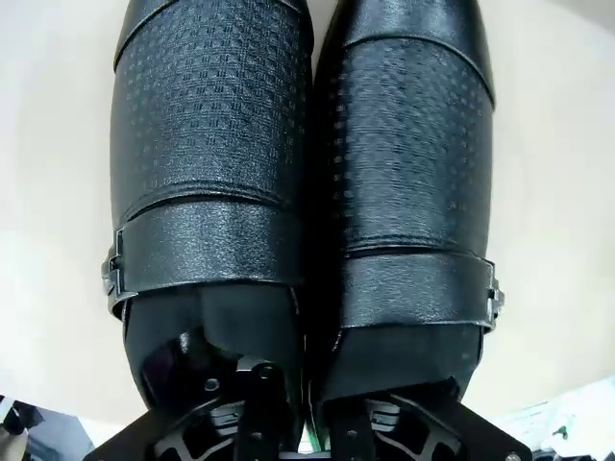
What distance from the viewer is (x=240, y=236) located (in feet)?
0.296

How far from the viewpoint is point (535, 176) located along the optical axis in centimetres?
18.9

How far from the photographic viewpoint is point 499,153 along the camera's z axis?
18.0cm

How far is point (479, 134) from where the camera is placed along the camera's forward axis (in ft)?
0.361

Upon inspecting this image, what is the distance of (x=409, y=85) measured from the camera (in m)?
0.100

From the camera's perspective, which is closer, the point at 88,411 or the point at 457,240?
the point at 457,240

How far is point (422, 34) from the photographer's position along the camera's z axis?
0.099 m

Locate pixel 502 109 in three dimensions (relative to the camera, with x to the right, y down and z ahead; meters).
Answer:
(0.117, -0.075, 0.170)

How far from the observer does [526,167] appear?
186 mm

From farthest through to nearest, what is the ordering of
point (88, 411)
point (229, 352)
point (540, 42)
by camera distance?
point (88, 411) → point (540, 42) → point (229, 352)

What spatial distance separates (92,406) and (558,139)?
391mm

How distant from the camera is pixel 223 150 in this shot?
94 millimetres

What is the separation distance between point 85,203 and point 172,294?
0.358ft

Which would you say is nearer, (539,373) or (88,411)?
(88,411)

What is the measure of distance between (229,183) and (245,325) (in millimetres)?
38

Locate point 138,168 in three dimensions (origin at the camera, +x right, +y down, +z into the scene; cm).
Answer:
(-4.8, -2.1, 9.5)

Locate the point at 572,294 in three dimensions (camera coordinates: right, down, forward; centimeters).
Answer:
(24.1, 5.0, 24.0)

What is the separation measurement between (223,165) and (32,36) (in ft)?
0.485

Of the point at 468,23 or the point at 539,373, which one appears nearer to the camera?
the point at 468,23

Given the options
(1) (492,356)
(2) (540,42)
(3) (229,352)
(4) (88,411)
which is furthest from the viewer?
(1) (492,356)

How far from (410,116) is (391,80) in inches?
0.53

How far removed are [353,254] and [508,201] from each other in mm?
149

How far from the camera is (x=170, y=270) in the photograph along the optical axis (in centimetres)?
8.9
